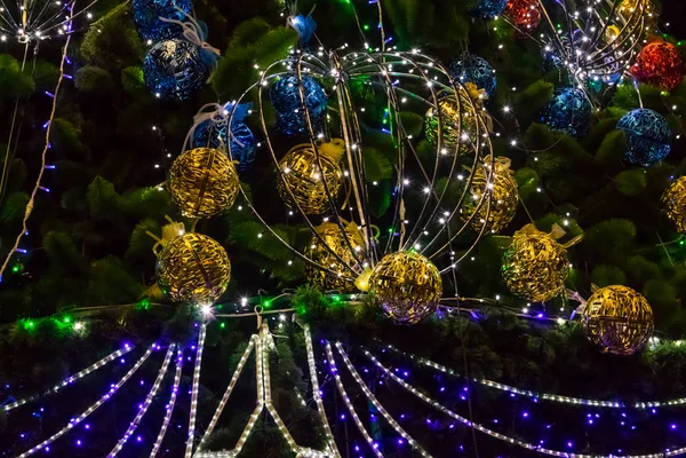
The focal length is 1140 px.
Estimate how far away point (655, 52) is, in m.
4.222
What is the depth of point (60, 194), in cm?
367.3
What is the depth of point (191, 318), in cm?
311.9
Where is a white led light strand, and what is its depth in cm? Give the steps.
Pixel: (229, 389)
Opposite edges: (199, 448), (255, 336)
Apparent size = √((255 - 199)² + (448 - 336)²) = 125 px
True size ≈ 34.4 cm
Distance from the camera = focal length · true size / apparent size = 1140 · 34.4 / 125 = 313.7 cm
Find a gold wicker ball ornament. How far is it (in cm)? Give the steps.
Pixel: (535, 265)
Opposite edges: (527, 224), (542, 301)
Apparent size = √((542 - 527)² + (301 - 224)²) = 78 px
True size ≈ 22.8 cm
Distance from the camera = focal length · true size / apparent size = 1140 · 22.8 / 78 = 333.2 cm
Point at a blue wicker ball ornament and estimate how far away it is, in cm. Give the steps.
Pixel: (175, 69)
Opposite edges: (143, 70), (208, 68)
Apparent size = √((208 - 143)² + (70 - 68)²) = 65 px
True size ≈ 19.6 cm
Distance from the camera = focal length · true size / apparent size = 1140 · 19.6 / 65 = 343.8 cm
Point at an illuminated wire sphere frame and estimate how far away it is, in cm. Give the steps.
Pixel: (371, 164)
Opposite edges: (327, 52), (425, 313)
Apparent size = √((425 - 327)² + (313 - 52)²) = 279 px
True size ≈ 84.9 cm
Distance from the camera = focal length · true size / apparent size = 1140 · 84.9 / 279 = 346.9 cm
